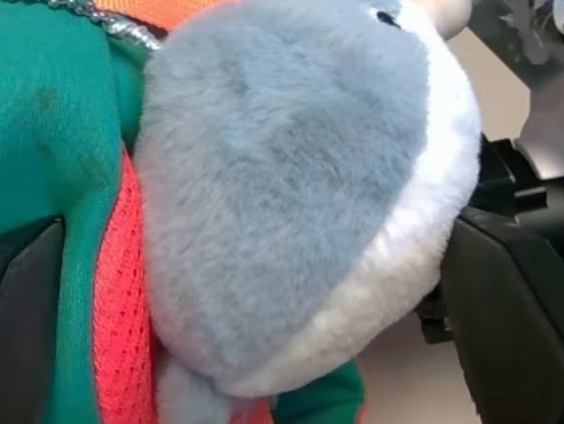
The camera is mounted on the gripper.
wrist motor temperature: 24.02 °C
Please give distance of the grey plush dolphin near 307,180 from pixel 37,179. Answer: 0.047 m
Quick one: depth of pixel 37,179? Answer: 0.108 m
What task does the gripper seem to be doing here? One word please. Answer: Grasping
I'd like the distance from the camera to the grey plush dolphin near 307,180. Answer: 0.113 m
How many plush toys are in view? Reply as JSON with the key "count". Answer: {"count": 1}
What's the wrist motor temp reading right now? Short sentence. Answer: The wrist motor temperature reads 24.02 °C.
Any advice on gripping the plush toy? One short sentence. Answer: Squeeze it gently around the body, since it's soft and will compress.
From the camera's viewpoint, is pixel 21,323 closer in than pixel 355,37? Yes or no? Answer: yes
